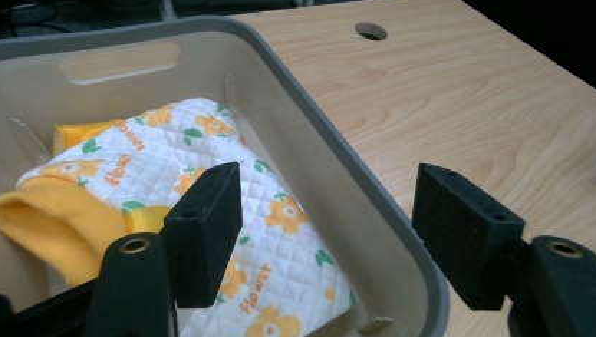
Q1. How far from the surface at (487, 298) is the surface at (374, 146) in centimetres? Round it.
A1. 25

Q2. Is the surface at (53, 261) less than 30 cm out from the lens? Answer yes or no.
A2. yes

Q3. How far does the camera sit from the surface at (374, 146) in centimetres? Round it.
A3. 31

Q4. Camera distance of the surface at (487, 298) in centimetres? Round it.
A4. 7

Q5. The surface at (9, 267) closer than 8 cm to the lens? Answer yes or no.
A5. no

Q6. Which is farther from the spot the photo was taken from, the surface at (481, 303) or the surface at (511, 102)?
A6. surface at (511, 102)

Q7. What's the distance from my viewpoint to the surface at (480, 198) in centimetres? Round it.
A7. 8

